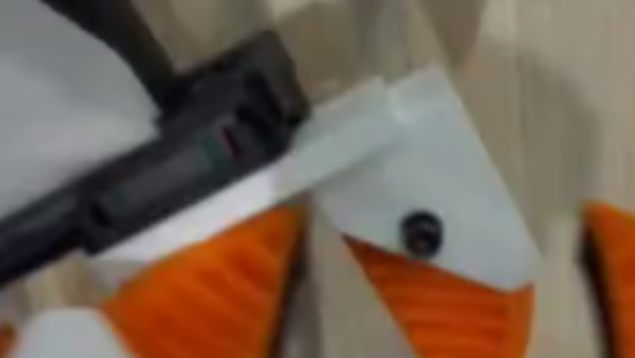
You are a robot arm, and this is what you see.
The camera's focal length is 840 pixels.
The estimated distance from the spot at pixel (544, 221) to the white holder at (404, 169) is 8 inches.
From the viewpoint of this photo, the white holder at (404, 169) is 7 inches away.
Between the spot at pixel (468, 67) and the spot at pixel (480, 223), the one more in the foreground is the spot at pixel (480, 223).
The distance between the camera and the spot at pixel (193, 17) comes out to 14 inches.
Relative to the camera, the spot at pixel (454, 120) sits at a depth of 7 inches.
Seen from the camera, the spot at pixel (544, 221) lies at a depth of 15 inches.
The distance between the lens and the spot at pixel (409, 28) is 14 inches.
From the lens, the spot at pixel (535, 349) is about 16 inches away.
